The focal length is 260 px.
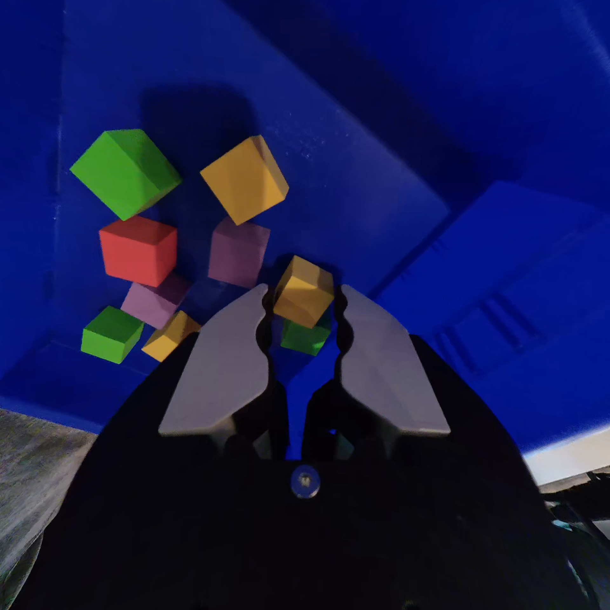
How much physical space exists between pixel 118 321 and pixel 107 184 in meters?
0.101

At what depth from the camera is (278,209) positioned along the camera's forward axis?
0.446ft

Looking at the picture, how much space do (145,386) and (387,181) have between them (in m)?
0.131

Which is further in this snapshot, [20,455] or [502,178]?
[20,455]

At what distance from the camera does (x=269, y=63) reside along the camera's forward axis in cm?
10.1

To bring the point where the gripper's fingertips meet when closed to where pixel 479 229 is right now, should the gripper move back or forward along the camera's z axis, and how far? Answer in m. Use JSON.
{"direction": "back", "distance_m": 0.024}

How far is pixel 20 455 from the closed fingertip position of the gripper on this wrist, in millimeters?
477

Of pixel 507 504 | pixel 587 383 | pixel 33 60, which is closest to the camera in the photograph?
pixel 507 504

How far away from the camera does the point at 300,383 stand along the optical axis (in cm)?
20.6

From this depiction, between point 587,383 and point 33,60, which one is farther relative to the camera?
point 33,60

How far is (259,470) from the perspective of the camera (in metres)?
0.051

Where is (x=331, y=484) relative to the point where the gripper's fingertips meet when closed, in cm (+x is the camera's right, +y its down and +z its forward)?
(0.5, 4.3, -9.5)

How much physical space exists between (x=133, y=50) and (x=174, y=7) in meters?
0.023

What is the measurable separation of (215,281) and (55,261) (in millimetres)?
98

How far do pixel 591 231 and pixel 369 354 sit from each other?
8.3 centimetres

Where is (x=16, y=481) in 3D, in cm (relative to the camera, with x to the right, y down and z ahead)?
(-37.3, 22.7, 33.0)

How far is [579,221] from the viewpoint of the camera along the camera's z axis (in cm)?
8.8

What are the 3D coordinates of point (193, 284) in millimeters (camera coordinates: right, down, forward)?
(-72, -14, 166)

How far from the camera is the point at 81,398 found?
0.632 feet

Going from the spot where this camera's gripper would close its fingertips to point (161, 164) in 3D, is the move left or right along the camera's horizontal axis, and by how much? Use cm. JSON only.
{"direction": "left", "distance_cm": 6.5}

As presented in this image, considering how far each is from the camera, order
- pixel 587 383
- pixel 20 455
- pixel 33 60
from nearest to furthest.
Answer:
1. pixel 587 383
2. pixel 33 60
3. pixel 20 455

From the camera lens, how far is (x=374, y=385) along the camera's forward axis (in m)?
0.075

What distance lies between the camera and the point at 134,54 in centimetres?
10.1

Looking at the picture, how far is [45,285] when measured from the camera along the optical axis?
163 millimetres

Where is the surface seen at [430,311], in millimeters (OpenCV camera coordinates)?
(62, 3, 127)

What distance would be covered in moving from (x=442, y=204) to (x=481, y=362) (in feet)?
0.265

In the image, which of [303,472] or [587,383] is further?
[587,383]
